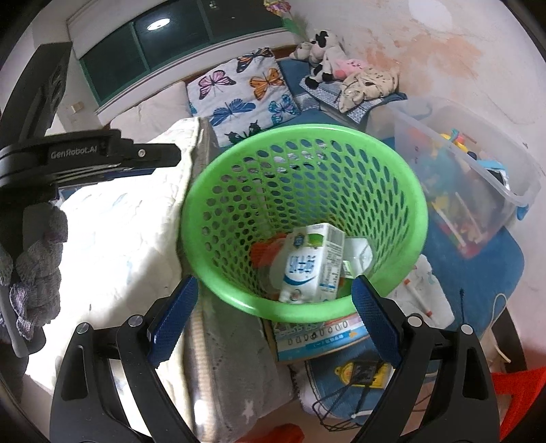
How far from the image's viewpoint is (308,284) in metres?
0.237

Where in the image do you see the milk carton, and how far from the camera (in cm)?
(312, 264), 24.4 cm

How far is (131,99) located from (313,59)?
1.694 meters

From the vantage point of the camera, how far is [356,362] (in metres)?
0.281

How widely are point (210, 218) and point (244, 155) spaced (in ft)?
0.357

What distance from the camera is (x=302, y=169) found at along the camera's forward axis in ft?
1.116

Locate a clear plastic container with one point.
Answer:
(356, 254)

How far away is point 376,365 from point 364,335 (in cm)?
6.4

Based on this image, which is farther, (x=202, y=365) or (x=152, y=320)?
(x=202, y=365)

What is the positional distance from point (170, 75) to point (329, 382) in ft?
7.356

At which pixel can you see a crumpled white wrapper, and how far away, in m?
(423, 290), 0.355 m

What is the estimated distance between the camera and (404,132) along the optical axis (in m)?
0.437

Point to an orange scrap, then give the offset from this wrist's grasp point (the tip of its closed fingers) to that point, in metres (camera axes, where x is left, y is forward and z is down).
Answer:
(264, 250), offset (0.020, 0.248, 0.020)

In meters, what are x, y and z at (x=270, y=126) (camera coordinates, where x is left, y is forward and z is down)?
(0.026, 1.100, -0.523)

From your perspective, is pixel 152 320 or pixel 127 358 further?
pixel 152 320

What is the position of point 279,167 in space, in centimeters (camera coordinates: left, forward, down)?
(-0.8, 33.4, -8.5)

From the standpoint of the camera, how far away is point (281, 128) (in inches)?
11.76

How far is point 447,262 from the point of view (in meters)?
0.368

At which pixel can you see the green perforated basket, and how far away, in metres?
(303,218), 0.420 metres

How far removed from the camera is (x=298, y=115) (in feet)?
3.737

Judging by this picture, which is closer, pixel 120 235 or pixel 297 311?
pixel 297 311

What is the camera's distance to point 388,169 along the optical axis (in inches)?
9.12

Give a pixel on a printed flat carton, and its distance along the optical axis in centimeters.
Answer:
[317,337], 32.6 centimeters
